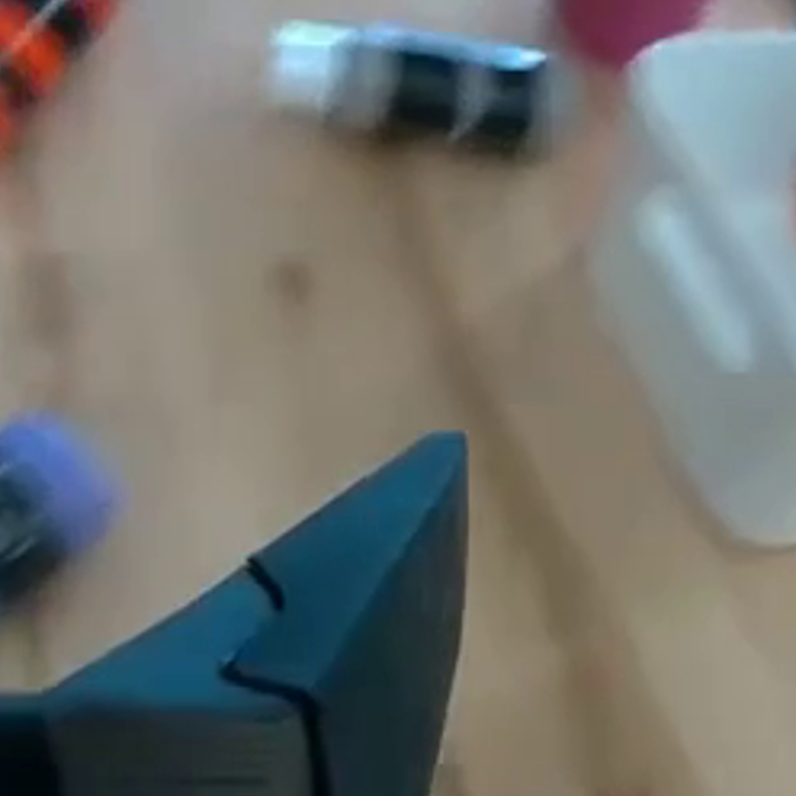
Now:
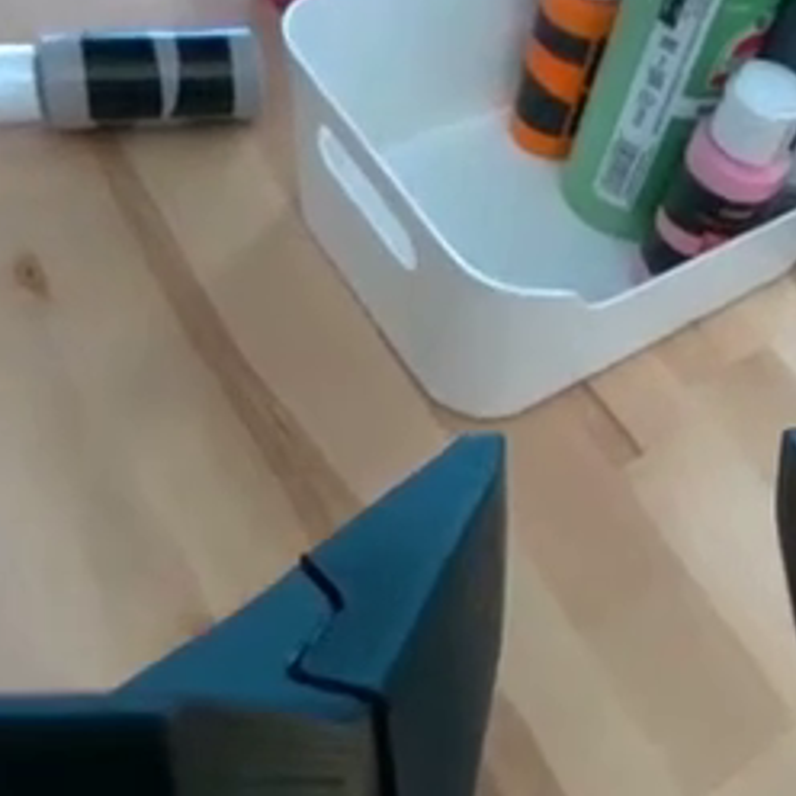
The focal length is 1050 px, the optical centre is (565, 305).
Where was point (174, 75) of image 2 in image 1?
[478, 100]
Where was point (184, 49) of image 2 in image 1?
[494, 76]
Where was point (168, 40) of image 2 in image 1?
[481, 64]
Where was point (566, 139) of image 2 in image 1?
out of view
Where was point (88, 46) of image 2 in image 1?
[400, 49]
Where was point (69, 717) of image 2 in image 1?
on the gripper
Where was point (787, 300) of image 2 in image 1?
out of view
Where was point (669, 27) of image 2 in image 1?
out of view
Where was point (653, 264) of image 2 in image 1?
out of view
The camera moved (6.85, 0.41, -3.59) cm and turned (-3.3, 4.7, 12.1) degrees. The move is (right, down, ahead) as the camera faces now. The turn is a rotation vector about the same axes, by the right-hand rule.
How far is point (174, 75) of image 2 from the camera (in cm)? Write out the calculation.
In image 1: (478, 100)
Lens distortion: small
Without the rotation = (478, 100) rotated by (3.3, -4.7, -12.1) degrees = (341, 67)
Parallax in x = 341 - 174 = 167 px
Pixels from centre = 341 - 565 = -224 px
Depth = (focal length · move right - pixels from centre · move ahead) / parallax = (1050 · 6.85 - (-224) · (-3.59)) / 167 = (7192.5 - 804.16) / 167 = 6388.34 / 167 = 38.3 cm
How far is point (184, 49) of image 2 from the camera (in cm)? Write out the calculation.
In image 1: (494, 76)
Lens distortion: small
Without the rotation = (494, 76) rotated by (3.3, -4.7, -12.1) degrees = (352, 39)
Parallax in x = 352 - 184 = 168 px
Pixels from centre = 352 - 565 = -213 px
Depth = (focal length · move right - pixels from centre · move ahead) / parallax = (1050 · 6.85 - (-213) · (-3.59)) / 168 = (7192.5 - 764.67) / 168 = 6427.83 / 168 = 38.3 cm
